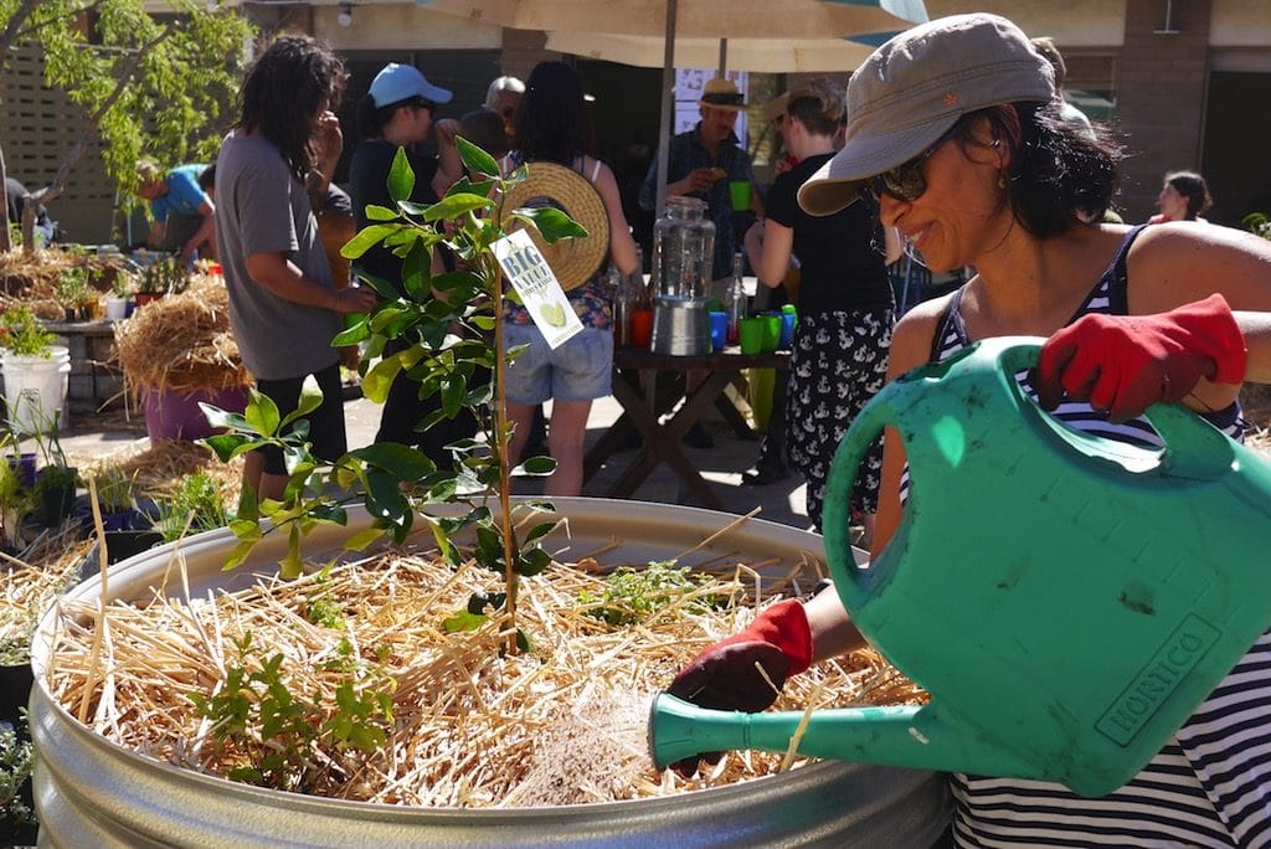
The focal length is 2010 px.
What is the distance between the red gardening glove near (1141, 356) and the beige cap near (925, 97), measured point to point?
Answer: approx 0.35 m
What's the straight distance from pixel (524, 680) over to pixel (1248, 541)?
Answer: Around 0.69 m, point to point.
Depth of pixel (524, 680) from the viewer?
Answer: 1.95 m, roughly.
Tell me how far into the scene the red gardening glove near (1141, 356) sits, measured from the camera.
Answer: Approximately 1.73 m.
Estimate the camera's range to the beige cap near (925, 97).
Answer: Approximately 1.92 m.
